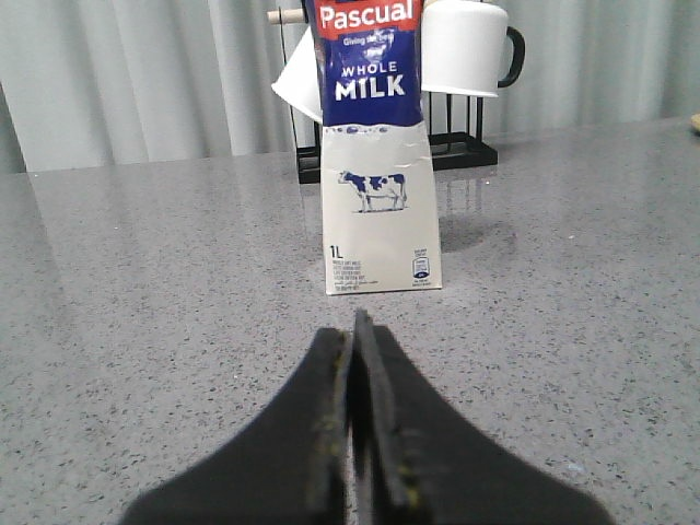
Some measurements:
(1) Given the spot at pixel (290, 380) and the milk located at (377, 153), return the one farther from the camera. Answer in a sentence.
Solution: Looking at the spot at pixel (290, 380) and the milk located at (377, 153), the one further back is the milk located at (377, 153).
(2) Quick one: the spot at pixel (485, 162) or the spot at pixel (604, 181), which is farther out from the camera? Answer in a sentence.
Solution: Comparing how far the spot at pixel (604, 181) and the spot at pixel (485, 162) are from the camera, the farther is the spot at pixel (485, 162).
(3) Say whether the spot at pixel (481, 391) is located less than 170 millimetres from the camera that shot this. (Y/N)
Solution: N
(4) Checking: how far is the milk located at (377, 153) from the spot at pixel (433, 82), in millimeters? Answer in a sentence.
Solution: A string stretched from the milk located at (377, 153) to the spot at pixel (433, 82) would measure 282 millimetres.
